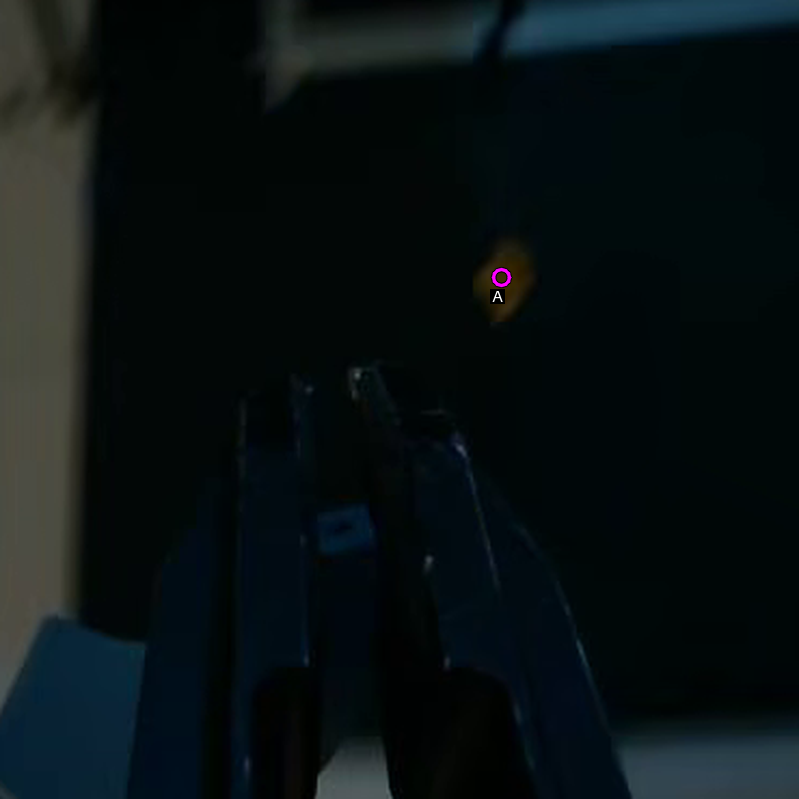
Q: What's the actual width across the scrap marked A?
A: approximately 45 millimeters
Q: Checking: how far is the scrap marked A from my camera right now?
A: approximately 751 millimeters
